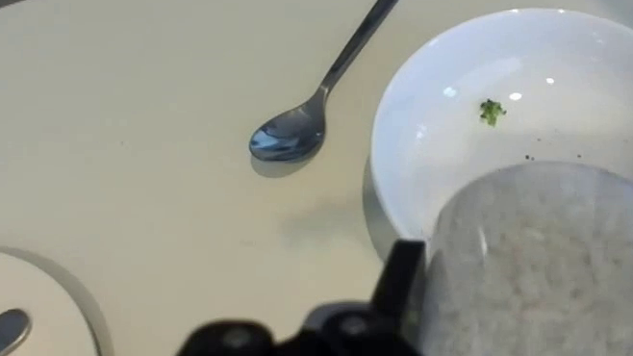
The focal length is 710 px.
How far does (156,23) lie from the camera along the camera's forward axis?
1.716 feet

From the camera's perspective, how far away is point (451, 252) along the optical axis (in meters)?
0.148

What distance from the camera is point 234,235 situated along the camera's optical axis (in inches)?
16.68

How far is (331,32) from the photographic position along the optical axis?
0.490 meters

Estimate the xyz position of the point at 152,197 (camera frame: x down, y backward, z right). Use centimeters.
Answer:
(1.2, -44.8, -9.8)

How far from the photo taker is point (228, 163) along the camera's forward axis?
0.450 metres

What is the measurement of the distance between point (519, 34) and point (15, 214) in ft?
1.063

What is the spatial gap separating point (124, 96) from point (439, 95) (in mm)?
215

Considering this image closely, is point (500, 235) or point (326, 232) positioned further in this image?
point (326, 232)

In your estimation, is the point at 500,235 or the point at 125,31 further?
the point at 125,31

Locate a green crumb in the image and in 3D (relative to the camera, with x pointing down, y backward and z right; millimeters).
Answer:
(493, 111), at (-41, -417, 107)

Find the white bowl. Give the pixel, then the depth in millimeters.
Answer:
(620, 117), 393 millimeters

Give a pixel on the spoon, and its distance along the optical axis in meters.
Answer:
[306,117], 0.442 meters

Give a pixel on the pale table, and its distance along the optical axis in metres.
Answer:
(109, 139), 0.478 metres

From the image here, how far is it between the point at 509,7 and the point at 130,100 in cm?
26.3

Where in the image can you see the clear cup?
(562, 297)

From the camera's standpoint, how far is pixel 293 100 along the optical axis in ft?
1.527

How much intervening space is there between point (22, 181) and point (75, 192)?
39 millimetres

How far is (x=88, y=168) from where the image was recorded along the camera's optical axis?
46.8 centimetres

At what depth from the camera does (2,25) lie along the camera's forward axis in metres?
0.550

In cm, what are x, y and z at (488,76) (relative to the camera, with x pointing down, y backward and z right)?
(-6.1, -41.4, 10.3)

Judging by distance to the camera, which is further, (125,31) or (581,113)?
(125,31)
